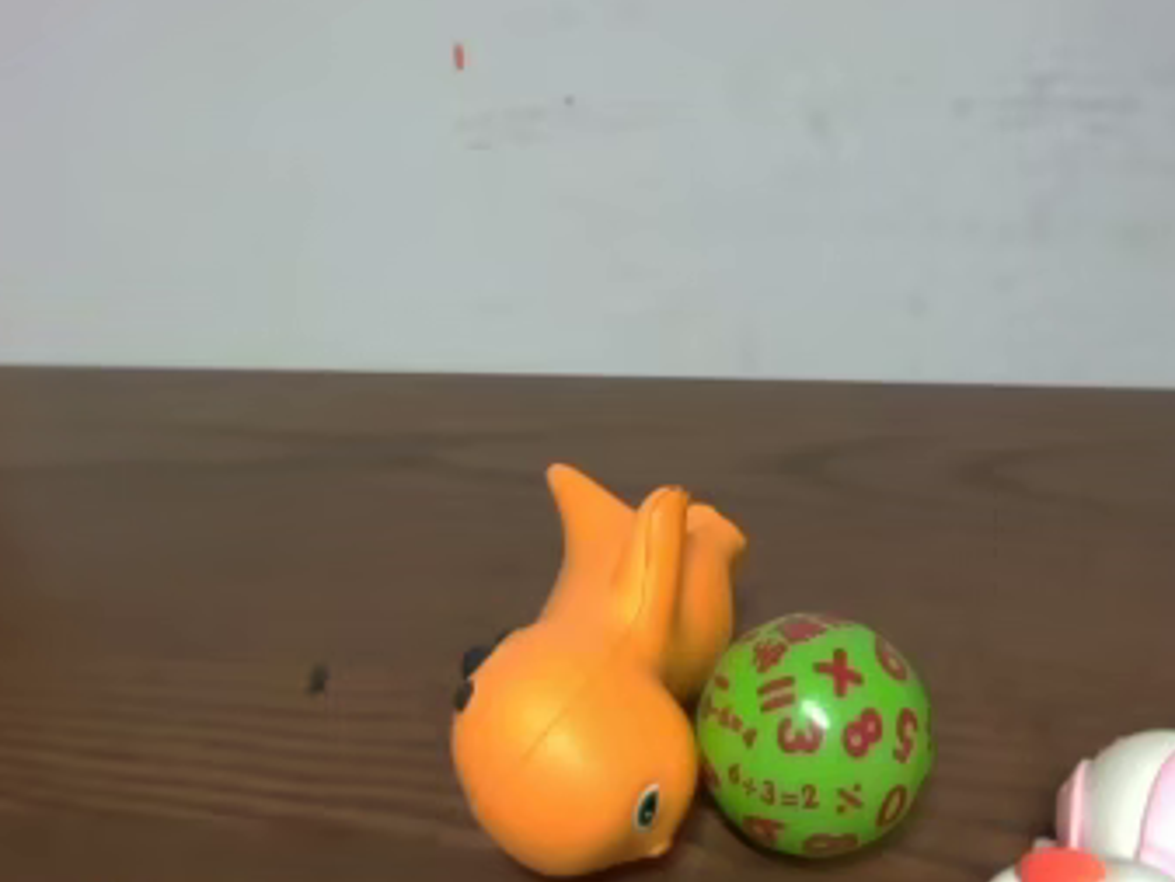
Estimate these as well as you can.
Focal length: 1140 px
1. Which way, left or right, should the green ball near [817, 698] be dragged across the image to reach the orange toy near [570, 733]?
Left.
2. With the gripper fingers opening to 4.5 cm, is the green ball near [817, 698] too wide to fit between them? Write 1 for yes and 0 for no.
1
